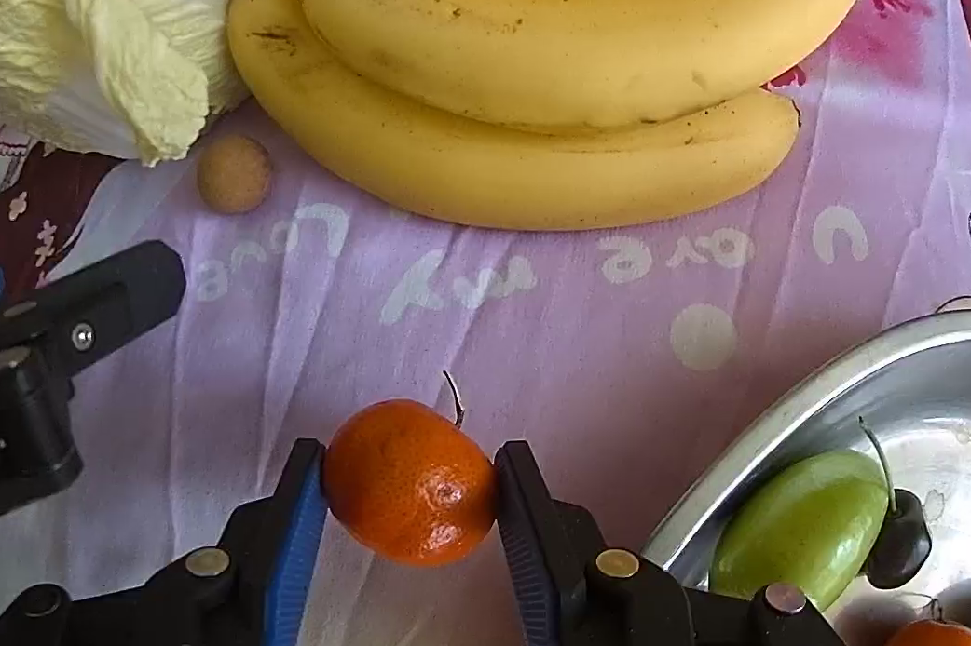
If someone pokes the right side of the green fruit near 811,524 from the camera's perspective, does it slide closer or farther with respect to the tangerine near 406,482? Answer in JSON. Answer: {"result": "closer"}
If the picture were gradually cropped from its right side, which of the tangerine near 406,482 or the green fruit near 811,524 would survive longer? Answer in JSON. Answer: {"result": "the tangerine"}
